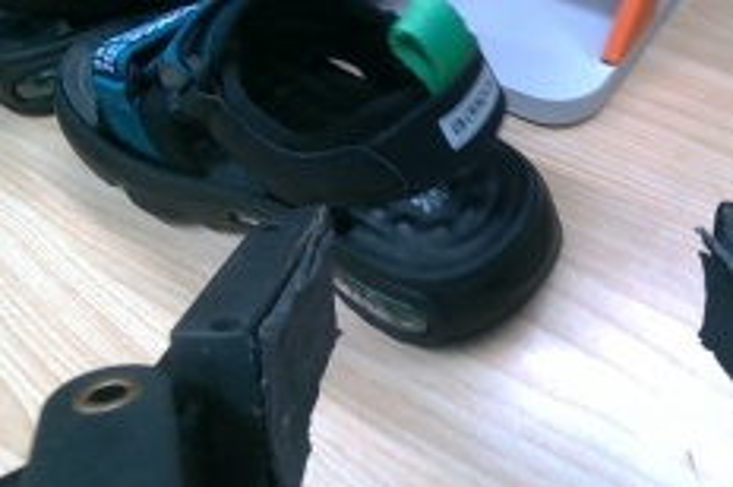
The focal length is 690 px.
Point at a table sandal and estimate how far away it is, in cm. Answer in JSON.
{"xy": [210, 80], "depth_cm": 18.1}
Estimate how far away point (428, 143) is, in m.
0.166
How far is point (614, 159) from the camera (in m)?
0.255
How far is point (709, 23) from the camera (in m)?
0.302
